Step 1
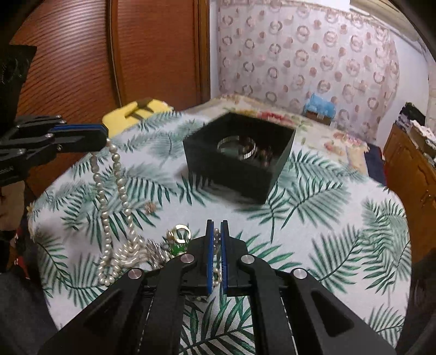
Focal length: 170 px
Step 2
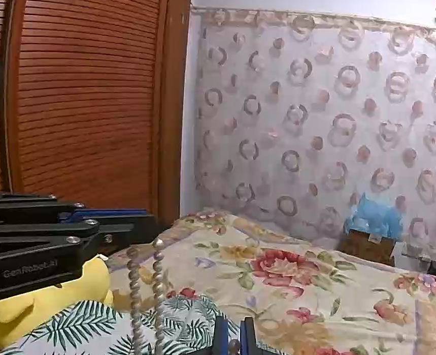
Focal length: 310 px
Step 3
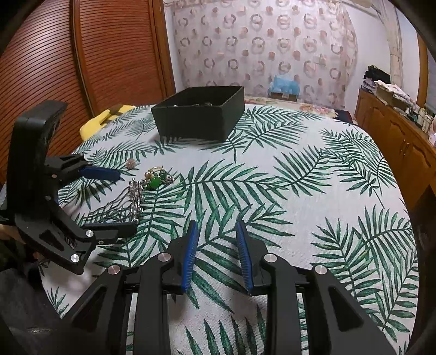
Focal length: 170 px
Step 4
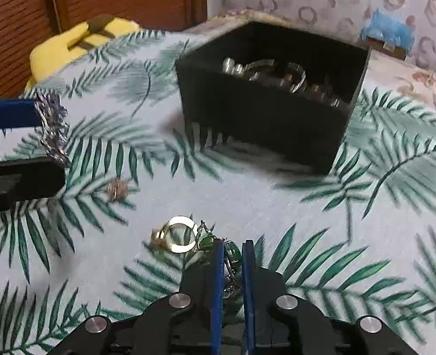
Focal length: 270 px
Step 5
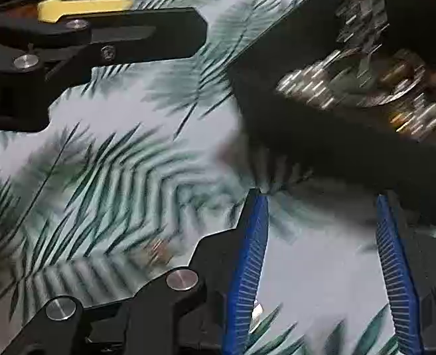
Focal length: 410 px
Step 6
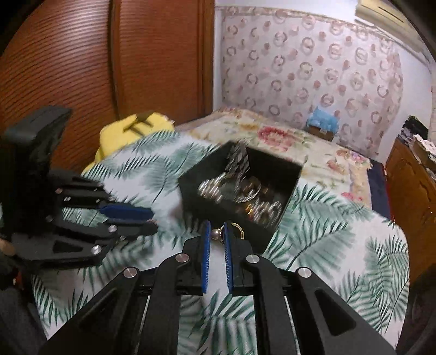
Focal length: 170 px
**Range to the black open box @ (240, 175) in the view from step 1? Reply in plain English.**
19.8 cm, roughly.

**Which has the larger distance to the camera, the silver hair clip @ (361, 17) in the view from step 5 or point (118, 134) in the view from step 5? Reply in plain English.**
Point (118, 134) in the view from step 5 is deeper.

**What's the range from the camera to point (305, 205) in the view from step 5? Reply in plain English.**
Roughly 20.9 cm from the viewpoint.

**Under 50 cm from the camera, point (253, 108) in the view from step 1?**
No

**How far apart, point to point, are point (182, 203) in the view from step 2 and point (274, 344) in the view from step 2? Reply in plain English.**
It's about 190.0 cm.

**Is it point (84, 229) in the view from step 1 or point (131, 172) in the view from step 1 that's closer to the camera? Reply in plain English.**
Point (84, 229) in the view from step 1, it seems.

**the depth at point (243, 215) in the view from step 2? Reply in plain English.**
The depth is 235.5 cm.

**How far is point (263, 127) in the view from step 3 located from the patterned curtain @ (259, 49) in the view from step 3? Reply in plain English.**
Around 194.9 cm, point to point.

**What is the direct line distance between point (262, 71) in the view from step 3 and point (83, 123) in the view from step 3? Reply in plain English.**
roughly 191.5 cm

